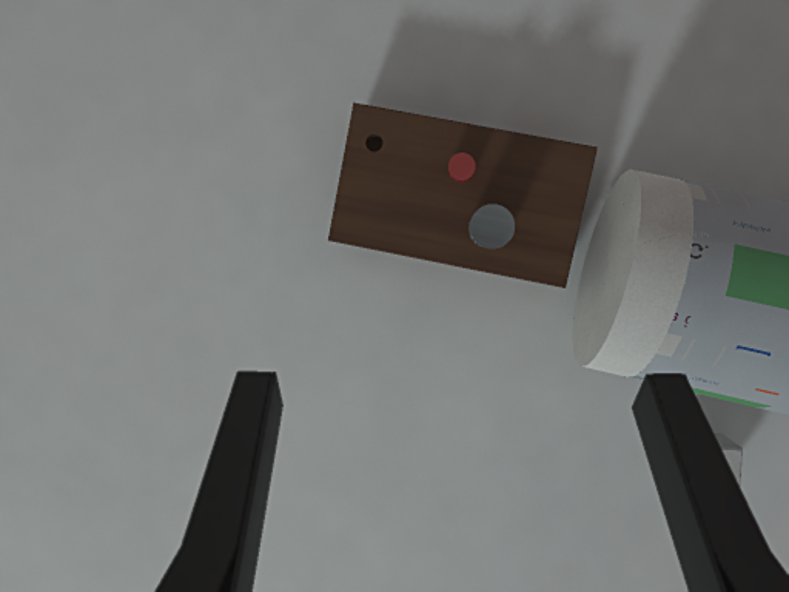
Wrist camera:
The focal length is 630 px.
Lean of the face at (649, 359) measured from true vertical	44 deg
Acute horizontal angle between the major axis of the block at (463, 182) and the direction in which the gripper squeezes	11 deg
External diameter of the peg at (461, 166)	0.9 cm
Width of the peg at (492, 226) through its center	1.4 cm
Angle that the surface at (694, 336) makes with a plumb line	66 deg
